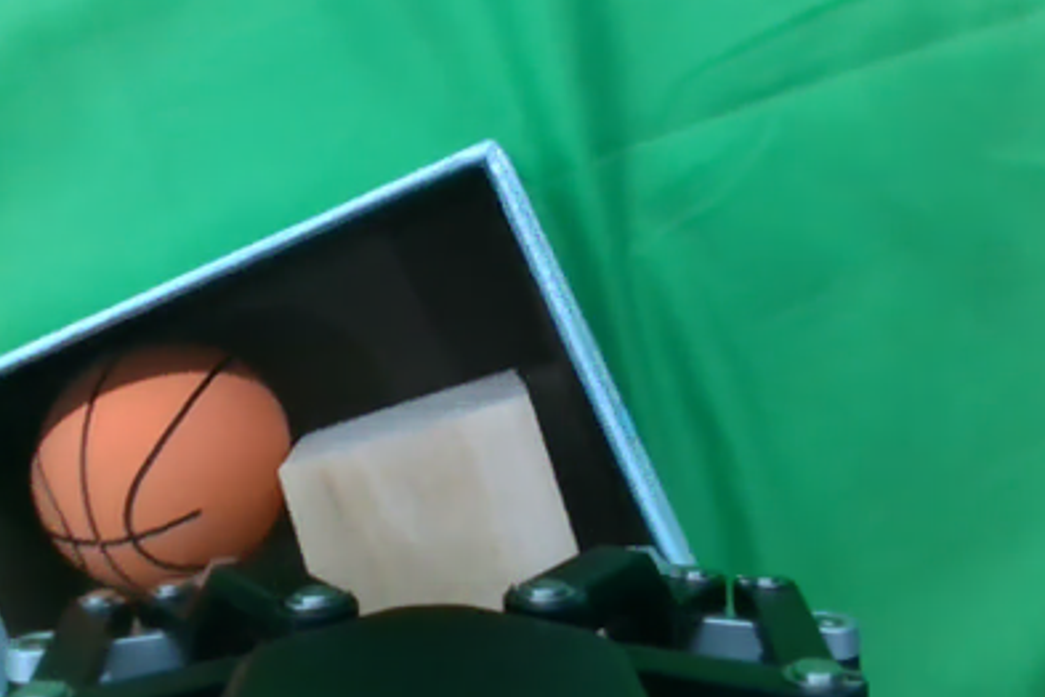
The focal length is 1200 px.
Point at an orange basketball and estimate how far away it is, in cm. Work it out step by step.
Position in the image: (163, 448)
Edge pixels: (37, 509), (283, 416)
Span in pixels = √((283 − 37)² + (509 − 416)²) = 263 px
True span ≈ 5.9 cm
Distance from the camera = focal length × true span ÷ span in pixels = 1200 × 5.9 ÷ 263 = 26.9 cm
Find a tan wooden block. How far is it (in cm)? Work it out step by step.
Position in the image: (424, 496)
Edge pixels: (304, 552), (553, 473)
Span in pixels = √((553 − 304)² + (552 − 473)²) = 261 px
True span ≈ 5.8 cm
Distance from the camera = focal length × true span ÷ span in pixels = 1200 × 5.8 ÷ 261 = 26.7 cm
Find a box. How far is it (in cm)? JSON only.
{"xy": [400, 299], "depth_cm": 32.8}
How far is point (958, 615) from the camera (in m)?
0.326
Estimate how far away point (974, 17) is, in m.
0.336
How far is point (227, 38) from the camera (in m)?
0.334
